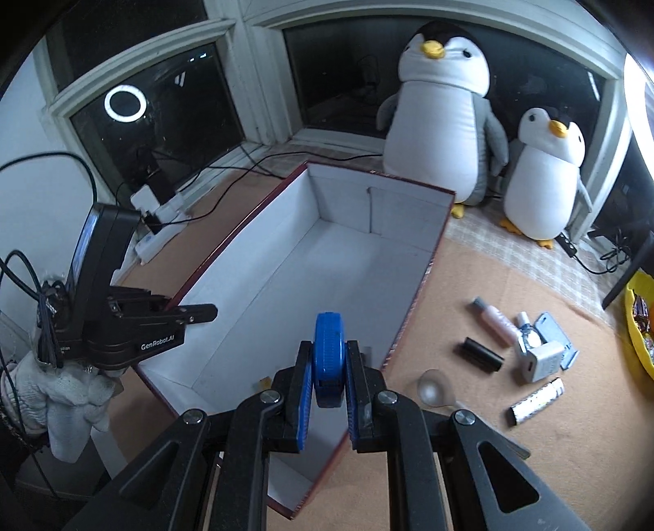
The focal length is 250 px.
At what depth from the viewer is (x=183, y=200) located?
44.4 cm

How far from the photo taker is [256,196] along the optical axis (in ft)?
1.47

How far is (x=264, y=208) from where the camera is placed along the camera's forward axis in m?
0.27

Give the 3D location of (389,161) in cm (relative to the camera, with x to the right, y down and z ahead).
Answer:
(9.8, -19.6, 36.5)

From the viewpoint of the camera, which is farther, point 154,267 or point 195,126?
point 195,126

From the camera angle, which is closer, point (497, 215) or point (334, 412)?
point (334, 412)

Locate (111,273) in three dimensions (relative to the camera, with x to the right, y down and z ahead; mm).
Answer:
(-134, -6, 113)

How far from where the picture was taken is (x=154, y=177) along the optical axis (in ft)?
1.20

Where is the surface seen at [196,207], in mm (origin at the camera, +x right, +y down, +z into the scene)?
(-281, -162, 468)

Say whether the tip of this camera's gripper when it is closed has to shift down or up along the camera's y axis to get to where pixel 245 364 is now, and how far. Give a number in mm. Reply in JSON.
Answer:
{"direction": "down", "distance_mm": 55}

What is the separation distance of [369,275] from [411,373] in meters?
0.13

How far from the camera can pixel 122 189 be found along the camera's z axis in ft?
1.11

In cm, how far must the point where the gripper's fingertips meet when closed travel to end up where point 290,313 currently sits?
17.1

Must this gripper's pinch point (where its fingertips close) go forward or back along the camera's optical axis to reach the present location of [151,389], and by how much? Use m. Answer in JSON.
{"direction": "forward", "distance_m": 0.027}

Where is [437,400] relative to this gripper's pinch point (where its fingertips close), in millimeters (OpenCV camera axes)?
(105, 78, 80)

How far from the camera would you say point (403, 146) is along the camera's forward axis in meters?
0.32

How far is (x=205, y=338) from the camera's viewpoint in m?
0.25

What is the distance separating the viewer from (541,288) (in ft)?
0.84

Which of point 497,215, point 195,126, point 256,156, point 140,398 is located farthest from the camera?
point 256,156

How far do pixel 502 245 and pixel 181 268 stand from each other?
511mm

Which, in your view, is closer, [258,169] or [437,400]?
[437,400]

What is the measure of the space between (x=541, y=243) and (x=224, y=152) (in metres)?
0.71

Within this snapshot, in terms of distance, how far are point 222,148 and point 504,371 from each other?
712 millimetres

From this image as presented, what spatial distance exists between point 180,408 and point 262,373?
0.352ft

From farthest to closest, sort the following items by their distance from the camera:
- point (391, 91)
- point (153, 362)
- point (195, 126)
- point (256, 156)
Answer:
point (256, 156), point (195, 126), point (391, 91), point (153, 362)

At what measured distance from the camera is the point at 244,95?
45.8cm

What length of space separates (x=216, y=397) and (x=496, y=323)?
325 millimetres
